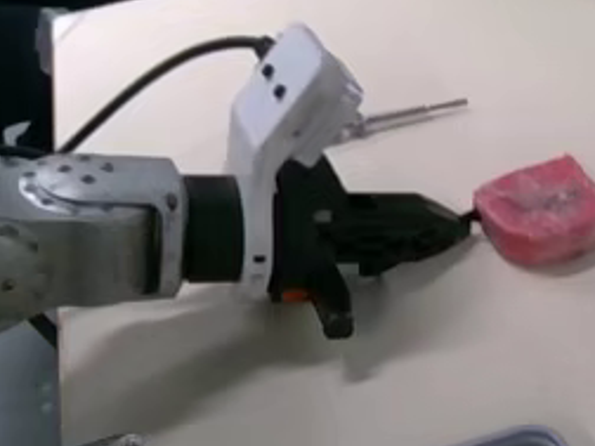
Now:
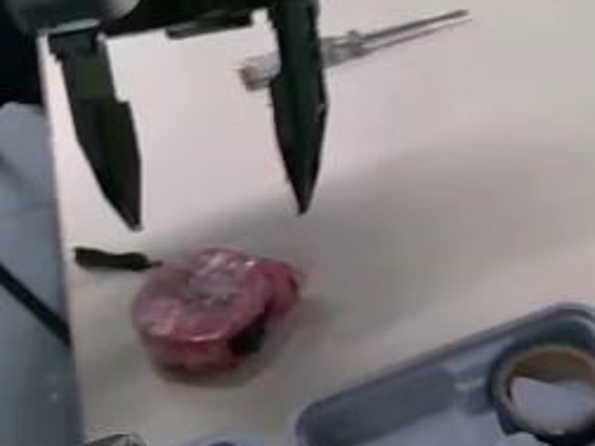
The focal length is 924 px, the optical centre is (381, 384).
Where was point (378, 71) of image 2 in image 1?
[377, 155]
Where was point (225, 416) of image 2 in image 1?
out of view
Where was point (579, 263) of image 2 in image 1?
[550, 376]
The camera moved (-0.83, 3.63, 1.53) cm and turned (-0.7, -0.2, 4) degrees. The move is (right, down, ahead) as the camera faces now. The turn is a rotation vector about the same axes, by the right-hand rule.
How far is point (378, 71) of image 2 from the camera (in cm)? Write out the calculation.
Match in image 1: (377, 155)
Lens distortion: small
Without the rotation = (377, 155) rotated by (0.7, 0.2, -4) degrees = (364, 144)
Disparity in y = 144 - 71 = 73 px
Pixels from centre = 144 - 384 = -240 px
Depth = (focal length * move down - pixels from centre * move ahead) / disparity = (924 * 3.63 - (-240) * 1.53) / 73 = (3354.12 - (-367.2)) / 73 = 3721.32 / 73 = 51.0 cm
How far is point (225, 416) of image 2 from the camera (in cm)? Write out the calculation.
Match in image 1: out of view, so can't triangulate
Depth ~ 36.1 cm
